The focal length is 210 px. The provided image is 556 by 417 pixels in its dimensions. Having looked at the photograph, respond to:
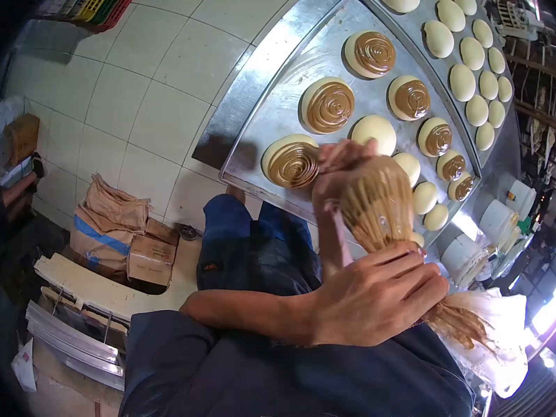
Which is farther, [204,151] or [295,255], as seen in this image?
[295,255]

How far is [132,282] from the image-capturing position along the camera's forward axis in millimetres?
781

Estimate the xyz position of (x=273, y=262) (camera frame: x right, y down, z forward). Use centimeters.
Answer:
(-1.2, 12.0, 46.7)

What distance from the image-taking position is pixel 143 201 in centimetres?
103.8

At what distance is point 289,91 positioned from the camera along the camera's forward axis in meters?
0.323

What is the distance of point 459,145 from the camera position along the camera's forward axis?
0.426 m

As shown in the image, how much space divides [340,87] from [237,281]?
0.407 metres

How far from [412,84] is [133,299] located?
111.4cm

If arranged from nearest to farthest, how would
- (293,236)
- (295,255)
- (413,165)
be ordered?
(413,165), (295,255), (293,236)

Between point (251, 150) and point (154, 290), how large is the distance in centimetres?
83.9

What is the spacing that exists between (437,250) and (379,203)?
79.7 centimetres

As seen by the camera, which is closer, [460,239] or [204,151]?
[204,151]

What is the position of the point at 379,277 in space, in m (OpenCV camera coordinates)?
(0.077, 0.053, 0.144)

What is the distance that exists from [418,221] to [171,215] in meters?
1.305

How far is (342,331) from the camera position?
147 millimetres

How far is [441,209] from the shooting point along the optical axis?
495mm

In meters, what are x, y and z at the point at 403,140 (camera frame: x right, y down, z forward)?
(0.281, -0.157, 0.407)

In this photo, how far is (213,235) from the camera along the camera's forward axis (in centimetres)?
54.4

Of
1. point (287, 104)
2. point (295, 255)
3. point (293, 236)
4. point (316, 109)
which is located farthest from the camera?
point (293, 236)

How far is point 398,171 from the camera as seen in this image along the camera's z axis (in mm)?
187

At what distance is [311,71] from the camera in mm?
309

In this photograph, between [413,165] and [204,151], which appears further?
[413,165]

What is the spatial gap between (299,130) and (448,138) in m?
0.349
